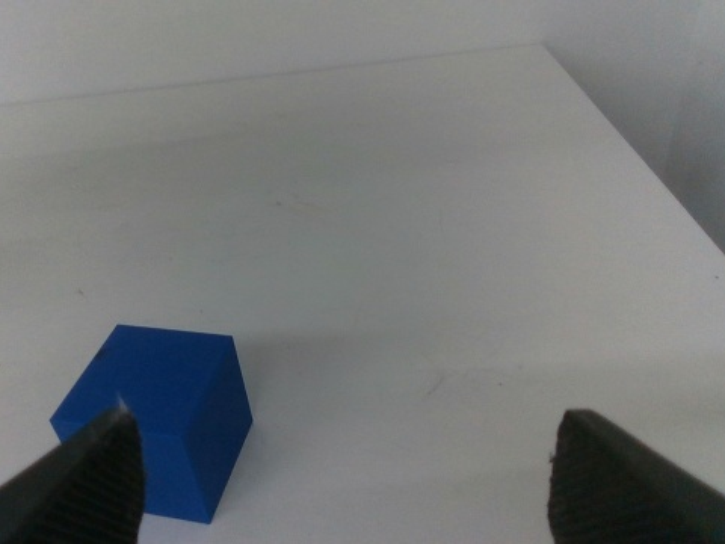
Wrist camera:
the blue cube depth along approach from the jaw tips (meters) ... 0.096
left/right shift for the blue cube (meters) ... left by 0.058
